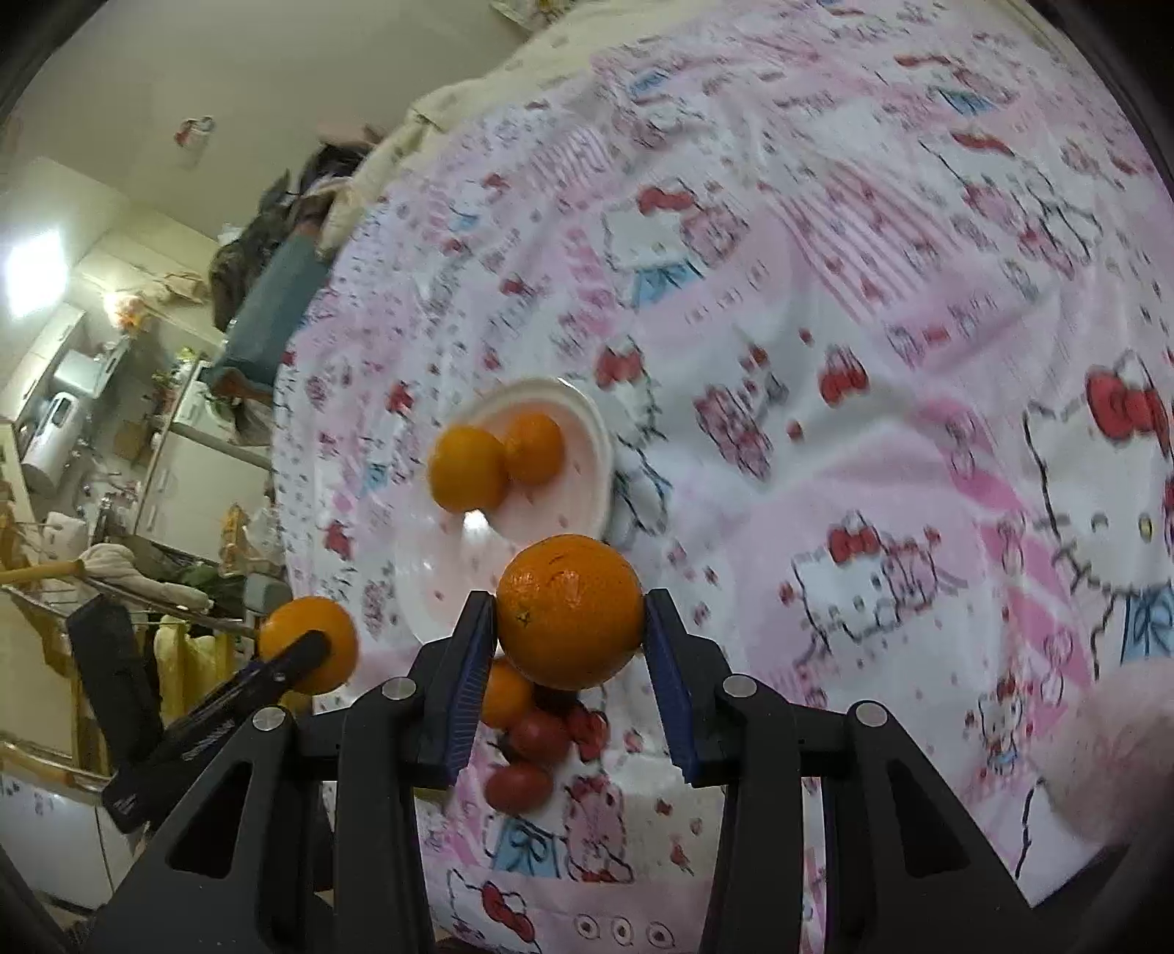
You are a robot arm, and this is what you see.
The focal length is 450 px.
Between the plate and the smaller tangerine at pixel (536, 448), the more distant from the lens is the plate.
Edge to edge, the smaller tangerine at pixel (536, 448) spans 3.7 centimetres.
